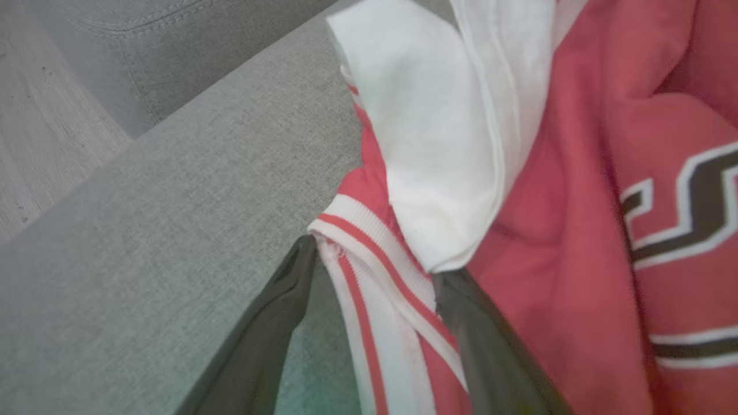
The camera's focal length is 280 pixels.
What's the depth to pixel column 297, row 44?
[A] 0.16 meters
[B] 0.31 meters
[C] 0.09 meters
A
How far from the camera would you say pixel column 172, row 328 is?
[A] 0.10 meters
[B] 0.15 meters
A
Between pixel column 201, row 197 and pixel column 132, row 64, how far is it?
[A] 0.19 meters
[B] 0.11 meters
A
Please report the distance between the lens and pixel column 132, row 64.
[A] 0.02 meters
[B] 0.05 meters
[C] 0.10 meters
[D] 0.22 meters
D
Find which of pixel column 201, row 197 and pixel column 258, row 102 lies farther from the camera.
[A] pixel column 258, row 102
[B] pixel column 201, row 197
A
